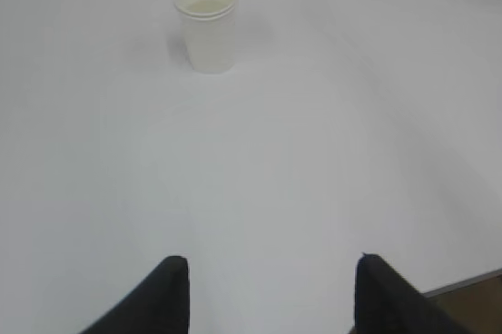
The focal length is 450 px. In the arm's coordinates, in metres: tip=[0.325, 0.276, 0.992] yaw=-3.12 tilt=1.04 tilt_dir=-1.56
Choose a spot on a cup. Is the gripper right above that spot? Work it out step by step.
Cup: at (208, 23)
Spot straight below the gripper: below the image
Offset right in the image ≈ -0.061 m
Offset up in the image ≈ 0.364 m
Image right, in the arm's axes = (cos(yaw), sin(yaw)) = (cos(-3.12), sin(-3.12)) = (-1.000, -0.022)
Image up, in the arm's axes = (-sin(yaw), cos(yaw)) = (0.022, -1.000)
Move = offset right × image right + offset up × image up = -0.061 × (-1.000, -0.022) + 0.364 × (0.022, -1.000) = (0.069, -0.363) m
Target = tip + move = (0.325, 0.276) + (0.069, -0.363) = (0.394, -0.087) m
Distance to move = √(0.069² + (-0.363)²) = 0.369 m
Lined up (within 0.02 m)? 0.369 ≥ 0.02, so no
